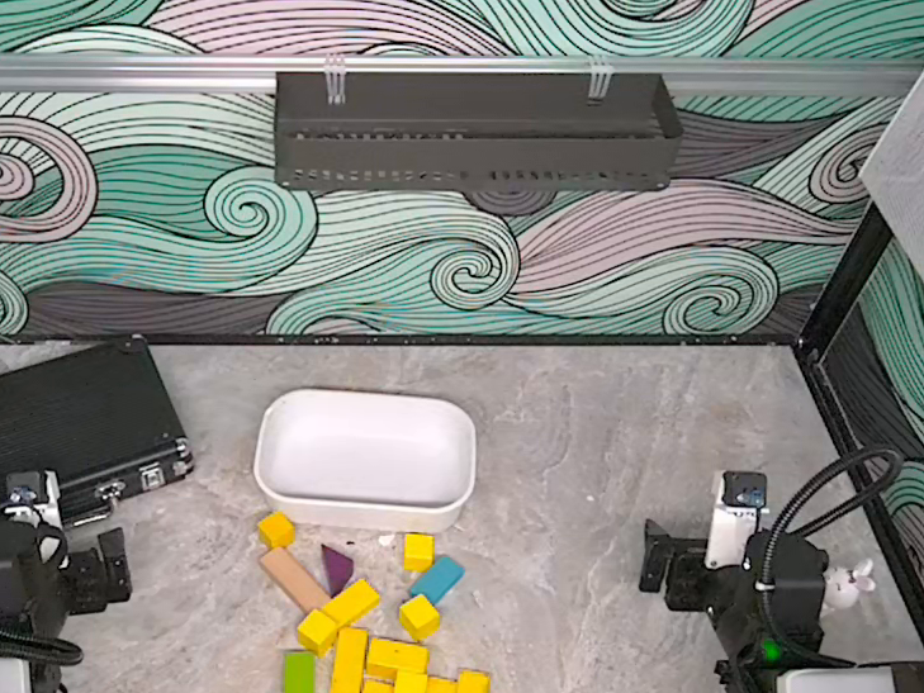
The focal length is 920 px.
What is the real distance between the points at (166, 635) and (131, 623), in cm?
3.9
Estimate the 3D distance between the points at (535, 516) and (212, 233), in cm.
52.7
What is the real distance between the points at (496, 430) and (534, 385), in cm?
9.6
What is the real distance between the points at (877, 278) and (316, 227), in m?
0.705
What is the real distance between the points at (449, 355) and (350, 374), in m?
0.137
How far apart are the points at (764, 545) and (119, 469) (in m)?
0.655
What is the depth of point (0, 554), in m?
0.730
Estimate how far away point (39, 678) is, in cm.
71.1
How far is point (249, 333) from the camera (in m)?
1.276
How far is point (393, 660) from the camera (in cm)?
92.1
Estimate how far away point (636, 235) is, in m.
1.160
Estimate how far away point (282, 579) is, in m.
0.992
